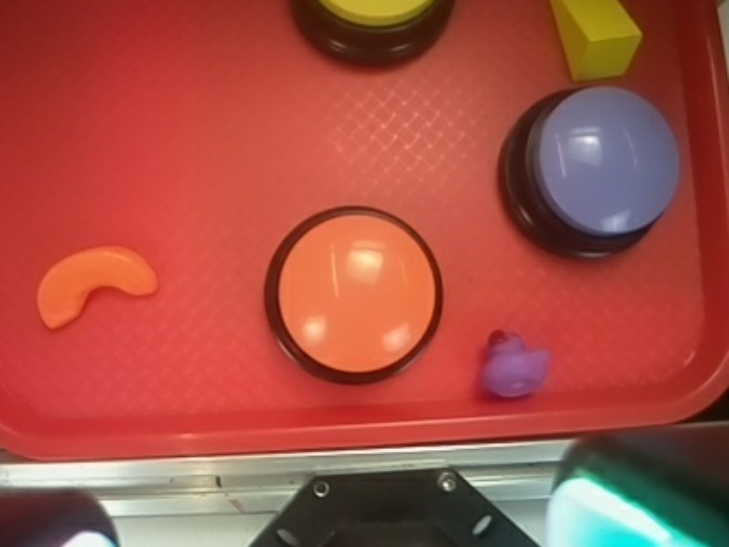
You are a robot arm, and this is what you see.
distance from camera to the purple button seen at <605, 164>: 0.28 m.
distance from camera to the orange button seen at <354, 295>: 0.26 m.
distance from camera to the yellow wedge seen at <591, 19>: 0.30 m.
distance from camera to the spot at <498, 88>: 0.31 m.
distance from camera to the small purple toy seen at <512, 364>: 0.28 m.
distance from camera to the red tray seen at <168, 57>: 0.30 m.
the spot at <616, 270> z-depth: 0.30 m.
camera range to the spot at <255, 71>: 0.30 m.
